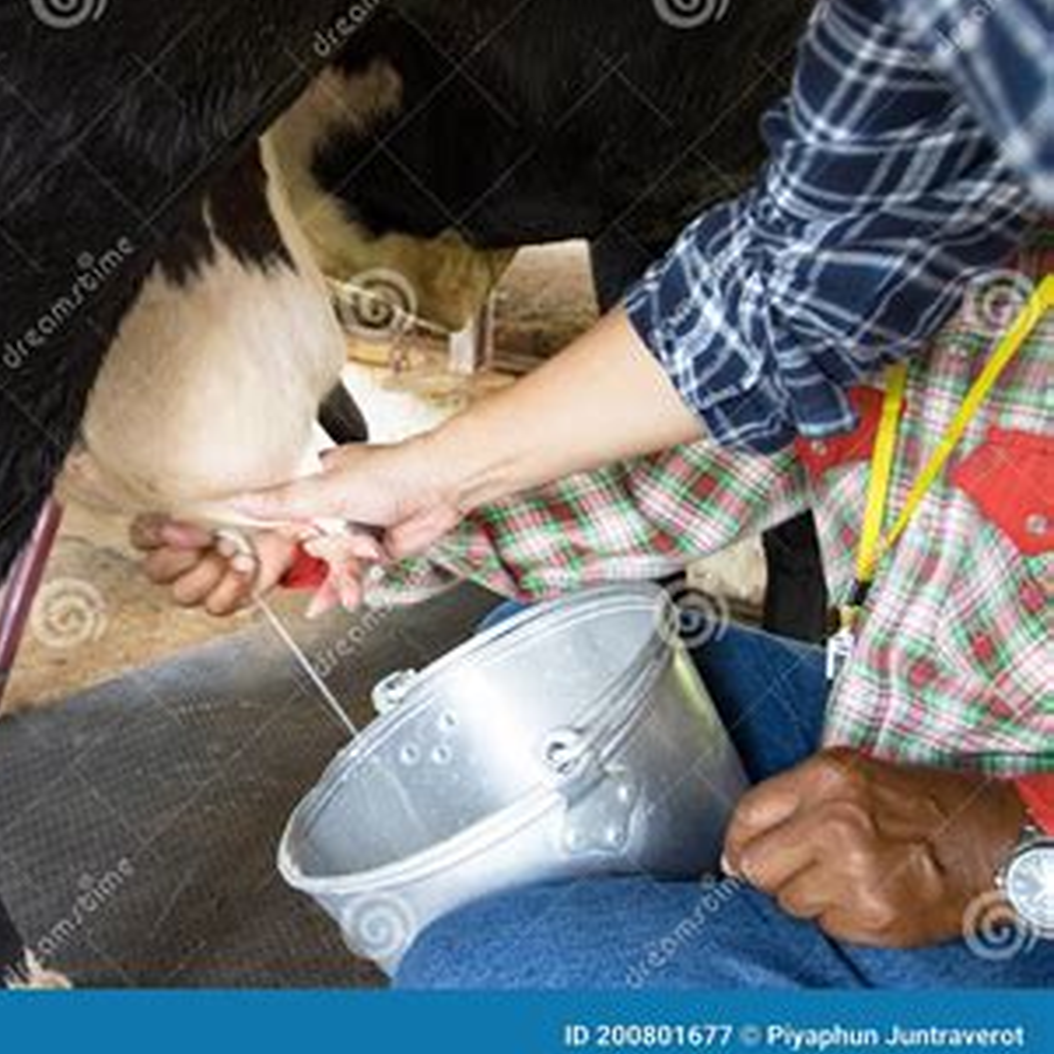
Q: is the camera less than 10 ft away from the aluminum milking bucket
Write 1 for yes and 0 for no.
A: 1
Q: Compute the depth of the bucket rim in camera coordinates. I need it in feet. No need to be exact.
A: 5 ft.
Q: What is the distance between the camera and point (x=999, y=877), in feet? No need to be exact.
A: 4 ft.
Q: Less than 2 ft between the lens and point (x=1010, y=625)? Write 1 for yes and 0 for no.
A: 0
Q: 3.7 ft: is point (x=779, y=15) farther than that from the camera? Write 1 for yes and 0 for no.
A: 1
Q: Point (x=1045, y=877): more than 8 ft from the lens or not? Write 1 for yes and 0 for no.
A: 0
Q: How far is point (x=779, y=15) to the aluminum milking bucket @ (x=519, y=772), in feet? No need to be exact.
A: 2 ft.
